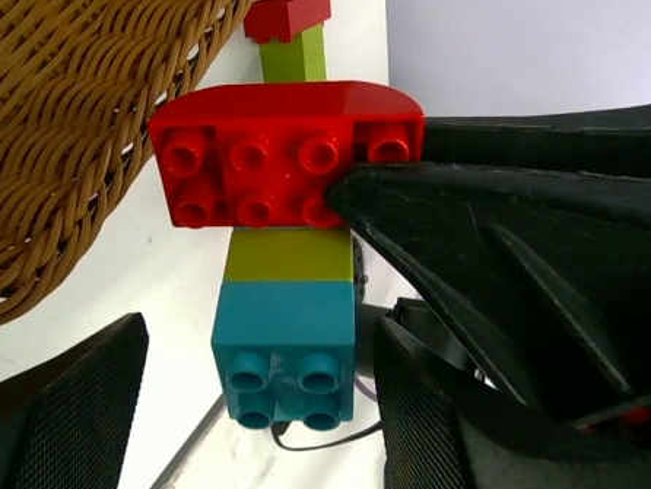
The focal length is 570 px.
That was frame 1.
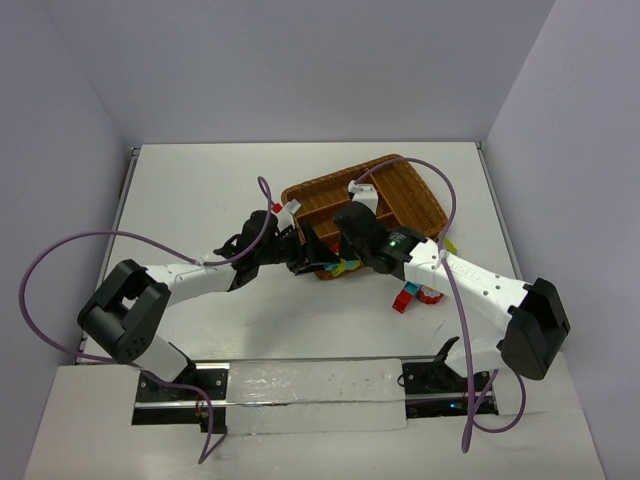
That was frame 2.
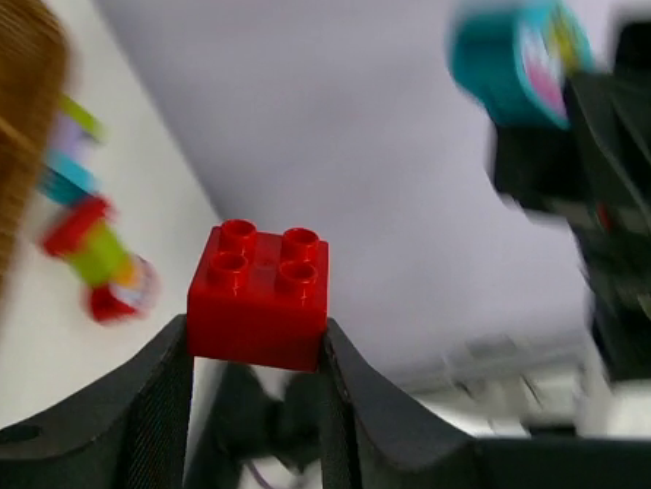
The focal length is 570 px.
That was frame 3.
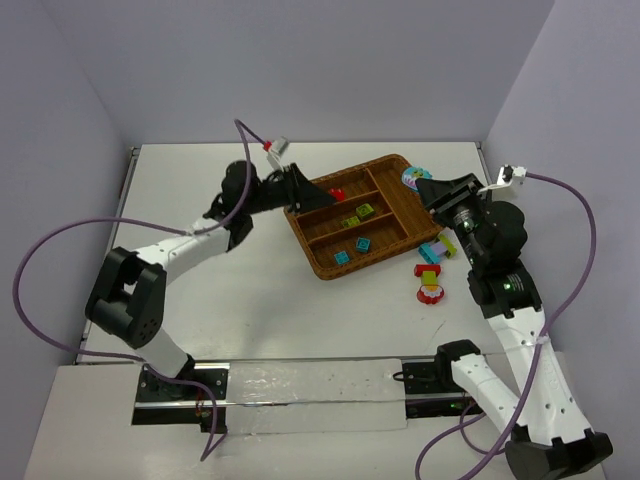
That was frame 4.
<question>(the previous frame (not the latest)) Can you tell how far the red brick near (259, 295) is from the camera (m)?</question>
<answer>0.131 m</answer>
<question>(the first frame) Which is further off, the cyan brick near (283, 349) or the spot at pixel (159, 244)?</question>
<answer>The spot at pixel (159, 244)</answer>
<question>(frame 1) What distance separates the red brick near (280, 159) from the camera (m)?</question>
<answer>0.132 m</answer>
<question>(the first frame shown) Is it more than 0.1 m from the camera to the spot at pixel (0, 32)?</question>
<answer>Yes</answer>
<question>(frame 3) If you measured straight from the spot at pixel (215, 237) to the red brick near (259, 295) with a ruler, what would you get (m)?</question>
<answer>0.028 m</answer>
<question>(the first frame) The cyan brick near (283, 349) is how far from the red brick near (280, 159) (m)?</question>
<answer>0.043 m</answer>
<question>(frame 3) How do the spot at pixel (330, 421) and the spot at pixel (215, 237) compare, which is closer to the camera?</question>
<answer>The spot at pixel (330, 421)</answer>
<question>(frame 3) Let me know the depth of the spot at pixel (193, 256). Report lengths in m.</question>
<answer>0.631 m</answer>
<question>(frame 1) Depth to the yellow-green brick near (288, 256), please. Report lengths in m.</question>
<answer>0.138 m</answer>
